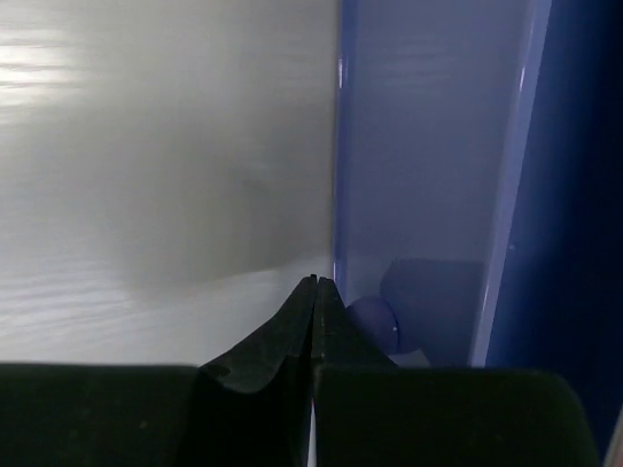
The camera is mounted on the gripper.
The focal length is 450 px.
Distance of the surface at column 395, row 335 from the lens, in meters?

Approximately 0.133 meters.

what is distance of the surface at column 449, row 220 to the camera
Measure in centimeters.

About 10.6 centimeters.

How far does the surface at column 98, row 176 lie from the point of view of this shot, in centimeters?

Around 12.7 centimeters.

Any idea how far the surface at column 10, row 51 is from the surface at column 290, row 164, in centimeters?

Estimated: 7.7 centimeters.

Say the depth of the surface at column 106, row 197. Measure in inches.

I'd say 5.1 inches.

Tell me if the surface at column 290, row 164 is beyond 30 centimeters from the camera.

no

